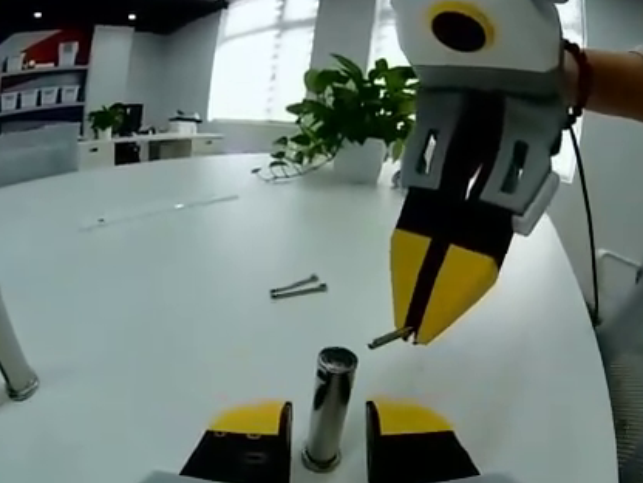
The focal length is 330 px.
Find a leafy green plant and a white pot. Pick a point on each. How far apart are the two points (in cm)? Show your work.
Leafy green plant: pixel (351, 106), depth ~ 77.1 cm
White pot: pixel (357, 163), depth ~ 82.3 cm
Offset across the image ~ 14.3 cm
Depth offset = 82.3 - 77.1 = 5.2 cm
Distance = sqrt(offset across the image**2 + depth offset**2) = sqrt(14.3**2 + 5.2**2) = 15.2 cm
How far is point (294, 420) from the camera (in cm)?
15.1
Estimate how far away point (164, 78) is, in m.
4.313
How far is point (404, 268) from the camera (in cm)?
14.2
